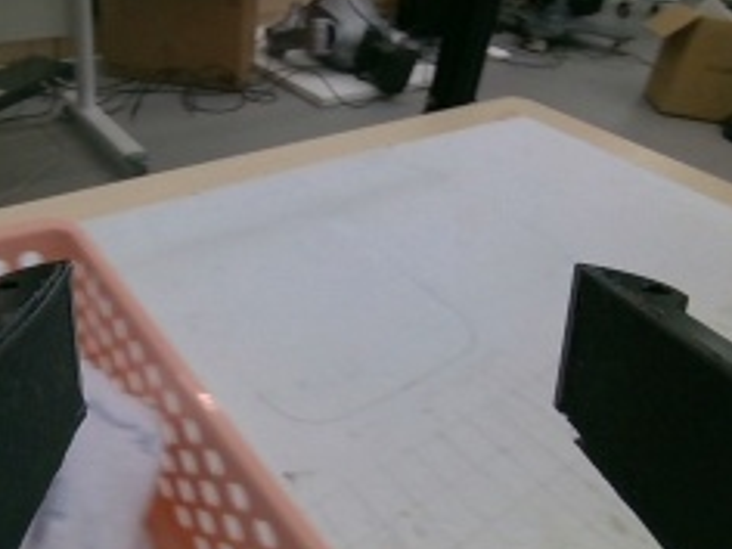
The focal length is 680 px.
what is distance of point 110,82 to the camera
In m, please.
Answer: 2.297 m
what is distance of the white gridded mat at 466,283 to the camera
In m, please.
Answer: 0.456 m
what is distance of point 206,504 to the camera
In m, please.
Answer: 0.235 m
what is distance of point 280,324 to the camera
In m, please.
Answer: 0.388 m
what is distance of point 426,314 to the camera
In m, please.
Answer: 0.421 m
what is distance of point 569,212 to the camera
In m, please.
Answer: 0.566 m
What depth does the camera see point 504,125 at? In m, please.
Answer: 0.707 m
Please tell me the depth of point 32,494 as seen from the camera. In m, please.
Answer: 0.076 m
